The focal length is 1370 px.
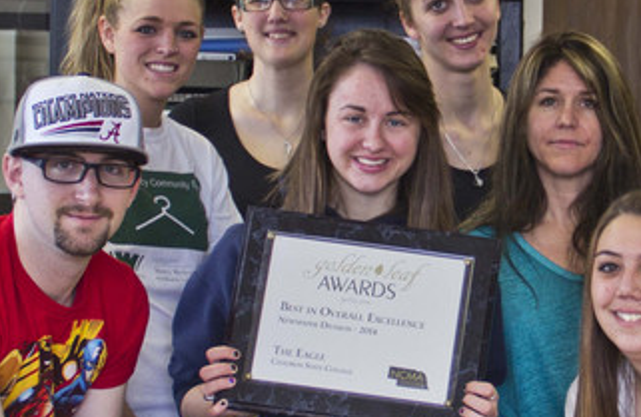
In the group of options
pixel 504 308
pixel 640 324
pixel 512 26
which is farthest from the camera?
pixel 512 26

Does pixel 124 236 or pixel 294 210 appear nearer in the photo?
pixel 294 210

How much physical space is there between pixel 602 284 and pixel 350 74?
1.84ft

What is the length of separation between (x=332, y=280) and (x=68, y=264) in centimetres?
41

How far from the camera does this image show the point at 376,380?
219 centimetres

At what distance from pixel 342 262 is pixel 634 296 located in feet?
1.56

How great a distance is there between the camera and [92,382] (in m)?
2.21

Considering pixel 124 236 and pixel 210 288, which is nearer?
pixel 210 288

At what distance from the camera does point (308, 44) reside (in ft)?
9.98

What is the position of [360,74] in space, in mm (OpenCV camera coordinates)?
(68, -222, 2305)

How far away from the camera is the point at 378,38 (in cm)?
235

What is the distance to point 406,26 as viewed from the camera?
2949 mm

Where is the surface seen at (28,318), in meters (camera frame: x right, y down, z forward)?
(-0.43, 0.16, 2.06)

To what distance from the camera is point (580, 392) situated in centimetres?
216

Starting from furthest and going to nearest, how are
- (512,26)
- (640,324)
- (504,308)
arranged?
(512,26) > (504,308) > (640,324)

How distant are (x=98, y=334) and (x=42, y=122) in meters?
0.35

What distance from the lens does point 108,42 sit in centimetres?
296

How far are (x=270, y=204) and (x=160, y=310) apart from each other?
14.1 inches

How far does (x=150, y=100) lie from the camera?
2902 mm

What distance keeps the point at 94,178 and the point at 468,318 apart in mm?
623

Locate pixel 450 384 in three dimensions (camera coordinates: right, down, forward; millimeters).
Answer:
(208, 282, 2182)

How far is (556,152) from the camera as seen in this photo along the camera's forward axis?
8.04 ft

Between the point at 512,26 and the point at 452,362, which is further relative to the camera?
the point at 512,26
